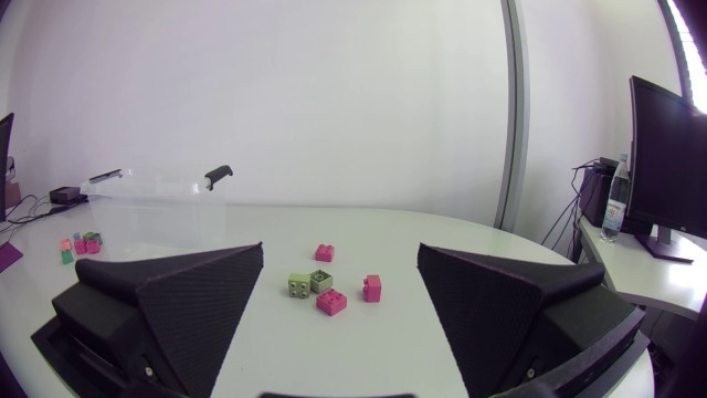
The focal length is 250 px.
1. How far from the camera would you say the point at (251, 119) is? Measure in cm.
74.3
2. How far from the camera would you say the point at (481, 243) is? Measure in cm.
54.3
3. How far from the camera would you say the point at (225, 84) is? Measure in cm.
70.7
